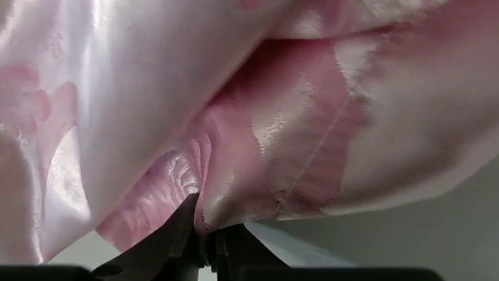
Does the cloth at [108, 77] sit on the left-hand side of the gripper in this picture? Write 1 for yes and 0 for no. 1
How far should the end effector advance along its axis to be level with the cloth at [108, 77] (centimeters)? about 2.5cm
